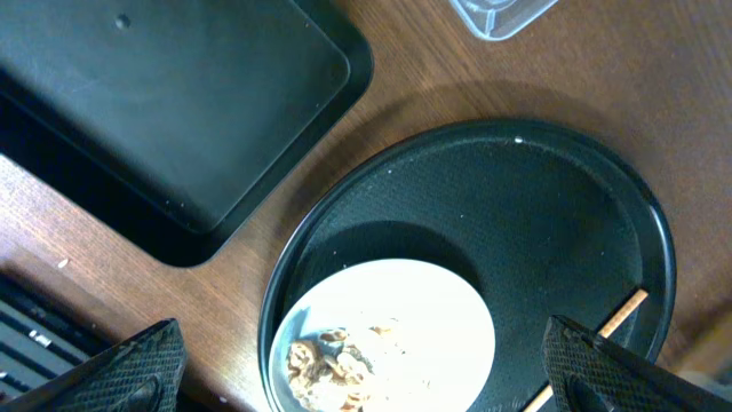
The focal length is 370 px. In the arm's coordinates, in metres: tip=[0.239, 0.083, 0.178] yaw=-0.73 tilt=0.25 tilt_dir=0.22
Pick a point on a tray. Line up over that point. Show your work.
Tray: pixel (504, 200)
Where the gripper would land: (329, 191)
Gap right in the picture ≈ 0.142 m
Gap up in the picture ≈ -0.013 m
Picture right, in the arm's axes = (cos(yaw), sin(yaw)) = (cos(-0.73), sin(-0.73)) = (0.745, -0.667)
Picture up, in the arm's axes = (-sin(yaw), cos(yaw)) = (0.667, 0.745)
Move = gap right × picture right + gap up × picture up = 0.142 × (0.745, -0.667) + (-0.013) × (0.667, 0.745) = (0.097, -0.104) m
Target = tip + move = (0.239, 0.083) + (0.097, -0.104) = (0.336, -0.021) m
Length of the move = √(0.097² + (-0.104)²) = 0.142 m
Lined up already (within 0.02 m)? 0.142 ≥ 0.02, so no
